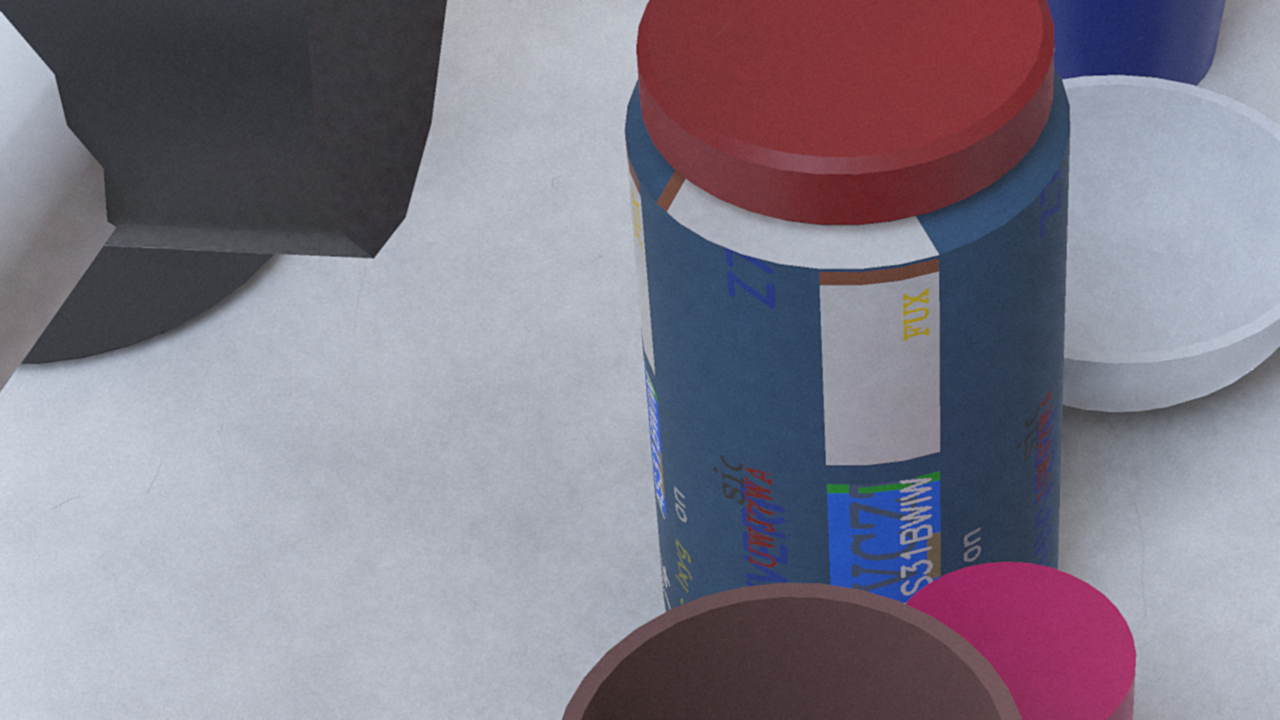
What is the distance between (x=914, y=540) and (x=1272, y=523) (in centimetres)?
10.9

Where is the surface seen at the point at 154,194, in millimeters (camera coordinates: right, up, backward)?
(-60, 20, -448)

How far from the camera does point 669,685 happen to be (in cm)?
57.7

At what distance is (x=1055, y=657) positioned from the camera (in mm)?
618

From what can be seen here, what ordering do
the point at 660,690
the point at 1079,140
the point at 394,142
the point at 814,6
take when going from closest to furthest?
the point at 394,142 < the point at 660,690 < the point at 814,6 < the point at 1079,140

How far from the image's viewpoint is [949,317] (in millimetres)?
611

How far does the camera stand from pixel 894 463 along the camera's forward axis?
63.1 centimetres

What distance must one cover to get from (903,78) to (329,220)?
0.177 metres

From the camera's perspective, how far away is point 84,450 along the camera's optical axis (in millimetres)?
758

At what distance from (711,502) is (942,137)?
9.5 cm

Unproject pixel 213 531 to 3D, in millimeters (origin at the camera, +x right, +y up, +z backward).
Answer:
(-87, -35, -739)

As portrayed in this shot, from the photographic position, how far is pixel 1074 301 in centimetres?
76.7

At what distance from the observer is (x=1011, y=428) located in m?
0.640

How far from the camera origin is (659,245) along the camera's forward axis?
0.620 meters

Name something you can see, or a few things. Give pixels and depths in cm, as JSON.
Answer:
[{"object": "jar", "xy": [850, 288], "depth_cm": 60.2}]

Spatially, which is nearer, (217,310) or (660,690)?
(660,690)

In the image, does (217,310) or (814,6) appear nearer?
(814,6)

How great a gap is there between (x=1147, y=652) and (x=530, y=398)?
14.4 cm
